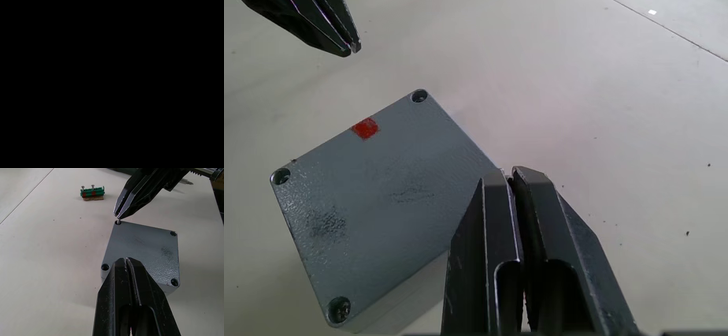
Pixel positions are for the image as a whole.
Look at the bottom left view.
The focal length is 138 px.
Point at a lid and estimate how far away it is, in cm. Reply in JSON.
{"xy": [145, 252], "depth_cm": 14.0}
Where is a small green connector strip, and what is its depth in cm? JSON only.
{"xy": [92, 194], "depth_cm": 27.3}
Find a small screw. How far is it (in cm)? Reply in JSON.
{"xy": [118, 222], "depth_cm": 15.1}
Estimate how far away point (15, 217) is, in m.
0.25
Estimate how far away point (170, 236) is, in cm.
15.2
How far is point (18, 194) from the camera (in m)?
0.28
